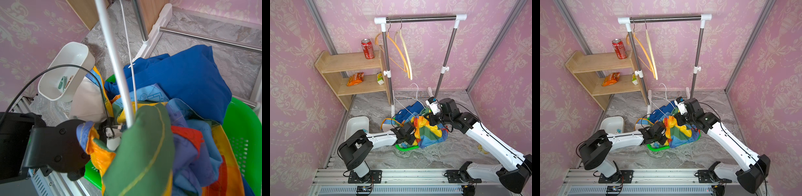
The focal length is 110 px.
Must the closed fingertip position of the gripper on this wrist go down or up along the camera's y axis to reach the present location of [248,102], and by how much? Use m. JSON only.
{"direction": "up", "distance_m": 0.039}

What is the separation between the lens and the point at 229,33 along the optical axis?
0.352 m

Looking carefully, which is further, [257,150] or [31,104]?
[31,104]

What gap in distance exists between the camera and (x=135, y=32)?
504 mm

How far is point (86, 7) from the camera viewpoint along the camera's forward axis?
1.923ft

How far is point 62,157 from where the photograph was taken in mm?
138

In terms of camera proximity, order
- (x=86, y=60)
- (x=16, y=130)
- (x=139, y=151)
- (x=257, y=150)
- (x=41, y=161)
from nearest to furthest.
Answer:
(x=139, y=151)
(x=41, y=161)
(x=16, y=130)
(x=257, y=150)
(x=86, y=60)

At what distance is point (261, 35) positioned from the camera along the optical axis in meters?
0.314

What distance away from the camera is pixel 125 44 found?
19.61 inches

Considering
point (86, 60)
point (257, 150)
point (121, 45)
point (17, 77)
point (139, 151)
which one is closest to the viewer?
point (139, 151)

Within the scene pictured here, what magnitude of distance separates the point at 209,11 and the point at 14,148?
656mm

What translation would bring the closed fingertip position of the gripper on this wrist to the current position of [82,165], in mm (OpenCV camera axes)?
(-69, 29, 49)

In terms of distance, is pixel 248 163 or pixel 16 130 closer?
pixel 16 130

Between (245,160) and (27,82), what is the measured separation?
865mm

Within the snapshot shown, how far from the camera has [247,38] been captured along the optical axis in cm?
32.7

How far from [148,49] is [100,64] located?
8.92 inches

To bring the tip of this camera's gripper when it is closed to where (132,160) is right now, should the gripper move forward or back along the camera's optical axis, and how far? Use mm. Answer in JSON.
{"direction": "back", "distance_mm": 35}

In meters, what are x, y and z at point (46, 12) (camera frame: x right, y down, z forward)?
(-0.376, -0.360, 0.527)

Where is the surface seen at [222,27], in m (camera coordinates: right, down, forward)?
(0.334, -0.242, 0.368)

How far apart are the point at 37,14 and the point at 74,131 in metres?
0.616

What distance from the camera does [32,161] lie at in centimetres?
12.7

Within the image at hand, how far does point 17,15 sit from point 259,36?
2.901ft

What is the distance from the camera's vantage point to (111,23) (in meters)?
0.579

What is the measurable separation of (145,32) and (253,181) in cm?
42.2

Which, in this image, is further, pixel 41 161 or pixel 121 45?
pixel 121 45

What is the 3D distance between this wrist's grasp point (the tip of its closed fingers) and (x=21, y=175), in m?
0.168

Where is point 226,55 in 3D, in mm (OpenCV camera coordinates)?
(316, -131, 333)
